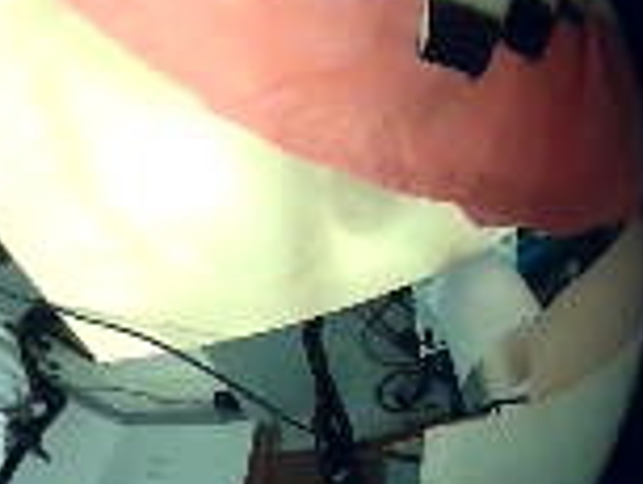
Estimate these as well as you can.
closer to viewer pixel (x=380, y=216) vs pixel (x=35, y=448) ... pixel (x=380, y=216)
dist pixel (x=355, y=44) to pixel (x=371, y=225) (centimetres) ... 13.4
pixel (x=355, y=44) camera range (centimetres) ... 17.7
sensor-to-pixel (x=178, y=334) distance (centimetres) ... 31.1
